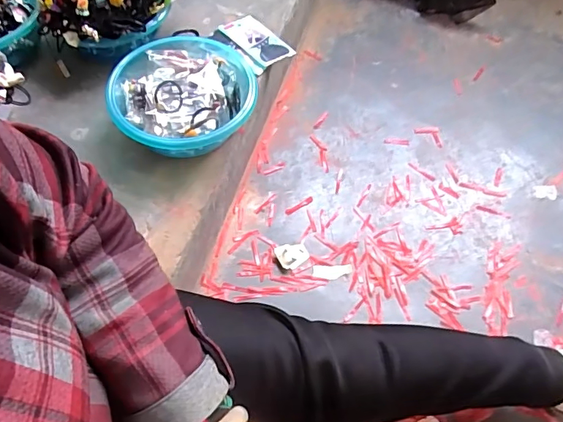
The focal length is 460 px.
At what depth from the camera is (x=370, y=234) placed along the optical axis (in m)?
0.896

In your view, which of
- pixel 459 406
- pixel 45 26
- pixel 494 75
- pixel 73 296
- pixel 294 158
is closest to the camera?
pixel 73 296

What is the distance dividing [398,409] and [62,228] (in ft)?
1.540

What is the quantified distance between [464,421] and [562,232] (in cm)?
42.6

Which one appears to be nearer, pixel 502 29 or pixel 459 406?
pixel 459 406

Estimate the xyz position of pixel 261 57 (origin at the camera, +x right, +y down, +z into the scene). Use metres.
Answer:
(-0.042, -0.281, 0.836)

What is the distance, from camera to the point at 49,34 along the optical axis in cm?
72.4

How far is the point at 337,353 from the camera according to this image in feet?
1.837

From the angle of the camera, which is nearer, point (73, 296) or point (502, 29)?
point (73, 296)

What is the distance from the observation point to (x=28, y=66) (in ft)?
2.541

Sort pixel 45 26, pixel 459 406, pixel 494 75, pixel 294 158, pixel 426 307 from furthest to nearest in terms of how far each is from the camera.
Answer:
pixel 494 75, pixel 294 158, pixel 426 307, pixel 45 26, pixel 459 406

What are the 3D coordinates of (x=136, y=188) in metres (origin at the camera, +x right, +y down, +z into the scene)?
(-0.225, -0.034, 0.674)

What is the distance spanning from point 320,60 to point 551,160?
52.4 cm

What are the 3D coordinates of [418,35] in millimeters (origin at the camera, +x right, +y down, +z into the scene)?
(324, -434, 1196)

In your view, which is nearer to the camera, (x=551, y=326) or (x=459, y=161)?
(x=551, y=326)

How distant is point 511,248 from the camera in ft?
3.002

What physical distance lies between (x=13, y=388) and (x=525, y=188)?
100.5 cm

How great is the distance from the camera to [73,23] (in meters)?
0.696

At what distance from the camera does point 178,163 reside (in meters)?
0.703

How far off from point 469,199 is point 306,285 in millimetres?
379

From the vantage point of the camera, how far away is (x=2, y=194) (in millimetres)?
199

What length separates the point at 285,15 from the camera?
0.882 m

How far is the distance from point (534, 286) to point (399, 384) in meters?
0.431
